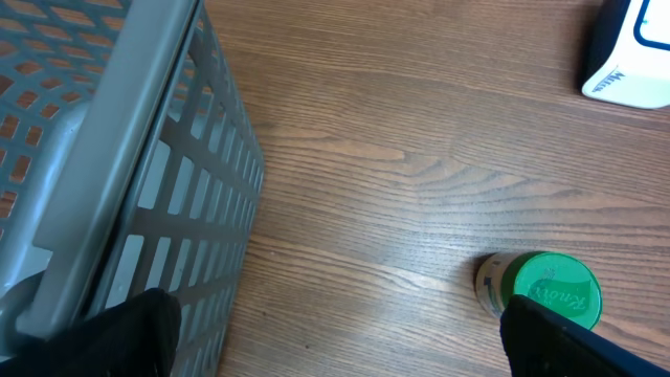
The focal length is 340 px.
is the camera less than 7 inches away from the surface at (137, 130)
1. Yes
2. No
1
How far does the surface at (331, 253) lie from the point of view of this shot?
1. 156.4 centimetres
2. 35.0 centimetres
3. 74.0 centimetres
2
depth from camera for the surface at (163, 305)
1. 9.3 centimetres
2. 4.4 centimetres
1
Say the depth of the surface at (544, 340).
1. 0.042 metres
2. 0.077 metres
2
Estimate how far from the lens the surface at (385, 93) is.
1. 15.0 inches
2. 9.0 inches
1
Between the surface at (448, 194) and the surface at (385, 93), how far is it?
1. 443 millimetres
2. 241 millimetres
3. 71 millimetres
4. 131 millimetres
4
